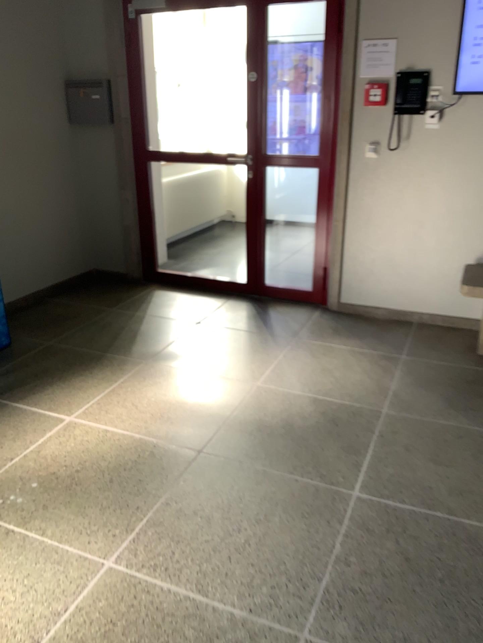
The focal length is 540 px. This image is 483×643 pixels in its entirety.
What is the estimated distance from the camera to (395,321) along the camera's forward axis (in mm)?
3840

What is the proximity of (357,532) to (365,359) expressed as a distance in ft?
4.82

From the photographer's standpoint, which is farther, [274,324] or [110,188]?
[110,188]

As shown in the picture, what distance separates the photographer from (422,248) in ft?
12.0

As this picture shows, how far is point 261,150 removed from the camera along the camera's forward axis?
3.98 m

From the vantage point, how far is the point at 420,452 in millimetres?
2412

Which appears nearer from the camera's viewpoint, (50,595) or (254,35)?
(50,595)

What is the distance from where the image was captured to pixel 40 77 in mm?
4004

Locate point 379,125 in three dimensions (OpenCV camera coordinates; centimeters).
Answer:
(89, -126, 351)

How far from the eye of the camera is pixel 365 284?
3918mm

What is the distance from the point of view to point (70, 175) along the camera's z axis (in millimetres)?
4457

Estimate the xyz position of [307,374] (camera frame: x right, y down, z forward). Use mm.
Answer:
(369, 313, 3102)

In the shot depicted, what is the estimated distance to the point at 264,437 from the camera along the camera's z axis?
8.28ft

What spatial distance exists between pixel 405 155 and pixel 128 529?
111 inches

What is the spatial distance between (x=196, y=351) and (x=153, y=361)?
281mm

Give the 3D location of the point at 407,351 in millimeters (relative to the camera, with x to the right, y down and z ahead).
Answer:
(1034, 201, 3393)

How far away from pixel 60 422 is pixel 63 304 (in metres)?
1.76

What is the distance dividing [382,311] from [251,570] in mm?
2484

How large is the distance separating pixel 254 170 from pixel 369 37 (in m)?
1.16

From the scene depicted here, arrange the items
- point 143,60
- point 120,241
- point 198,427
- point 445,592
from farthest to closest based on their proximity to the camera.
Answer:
point 120,241
point 143,60
point 198,427
point 445,592

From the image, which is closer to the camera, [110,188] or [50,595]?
[50,595]

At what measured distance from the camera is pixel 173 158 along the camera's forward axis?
4.51 m

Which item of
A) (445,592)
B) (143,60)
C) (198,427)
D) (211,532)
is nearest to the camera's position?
(445,592)
